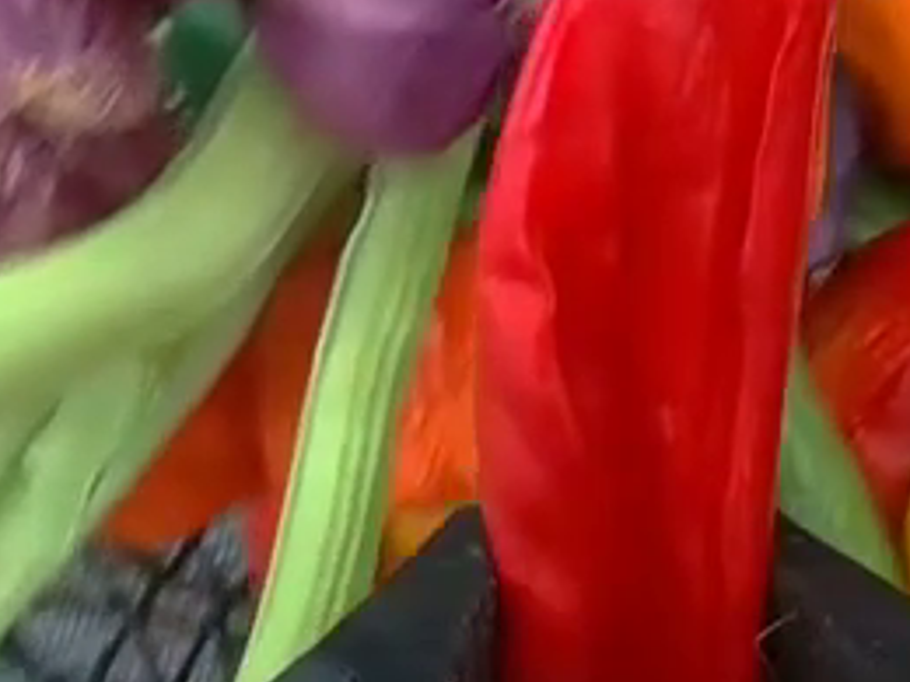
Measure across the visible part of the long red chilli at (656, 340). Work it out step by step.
Real size ≈ 2.4 cm
Opposite edges: (478, 316), (790, 358)
Apparent size = √((790 − 478)² + (358 − 316)²) = 315 px
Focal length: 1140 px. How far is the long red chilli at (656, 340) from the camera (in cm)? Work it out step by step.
Depth = focal length × real size / apparent size = 1140 × 2.4 / 315 = 8.7 cm
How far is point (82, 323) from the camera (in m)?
0.16
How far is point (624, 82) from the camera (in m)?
0.08
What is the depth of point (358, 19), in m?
0.15
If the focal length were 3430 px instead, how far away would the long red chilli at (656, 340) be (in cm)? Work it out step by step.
Depth = focal length × real size / apparent size = 3430 × 2.4 / 315 = 26.1 cm
